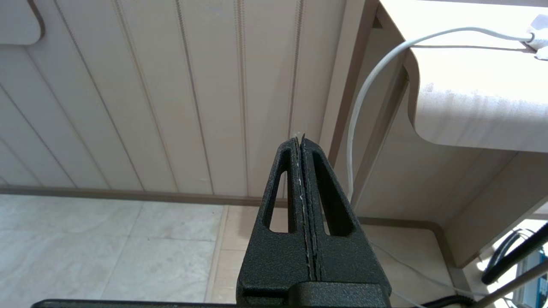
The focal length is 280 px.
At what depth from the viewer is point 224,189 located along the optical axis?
91.2 cm

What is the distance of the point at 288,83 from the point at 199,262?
0.56m

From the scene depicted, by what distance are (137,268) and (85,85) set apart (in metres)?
0.51

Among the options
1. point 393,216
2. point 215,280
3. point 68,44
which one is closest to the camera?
point 68,44

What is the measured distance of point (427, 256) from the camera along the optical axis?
84.0 centimetres

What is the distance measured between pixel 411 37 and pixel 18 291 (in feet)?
3.50

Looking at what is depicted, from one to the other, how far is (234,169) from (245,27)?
421 millimetres

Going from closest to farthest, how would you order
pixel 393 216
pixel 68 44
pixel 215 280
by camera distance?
1. pixel 68 44
2. pixel 215 280
3. pixel 393 216

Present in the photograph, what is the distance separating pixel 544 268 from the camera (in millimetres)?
561

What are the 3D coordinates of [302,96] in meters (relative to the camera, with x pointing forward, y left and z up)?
(0.660, -0.069, 0.148)

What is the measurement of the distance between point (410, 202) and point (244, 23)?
687 millimetres

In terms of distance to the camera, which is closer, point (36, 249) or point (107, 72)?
point (107, 72)

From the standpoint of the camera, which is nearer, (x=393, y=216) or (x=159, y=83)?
(x=159, y=83)

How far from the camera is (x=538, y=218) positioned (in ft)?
3.19

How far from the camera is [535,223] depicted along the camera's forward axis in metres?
0.95

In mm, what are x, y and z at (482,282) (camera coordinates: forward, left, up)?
(787, -602, -356)

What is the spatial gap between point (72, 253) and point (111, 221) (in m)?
0.13

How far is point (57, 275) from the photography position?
76.8 cm

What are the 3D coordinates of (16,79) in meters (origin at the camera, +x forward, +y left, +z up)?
(0.642, 0.601, 0.185)

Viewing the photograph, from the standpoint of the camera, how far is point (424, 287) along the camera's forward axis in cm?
77.8

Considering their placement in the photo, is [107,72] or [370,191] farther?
[370,191]

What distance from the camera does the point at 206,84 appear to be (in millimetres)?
643

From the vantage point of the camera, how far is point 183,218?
0.90m
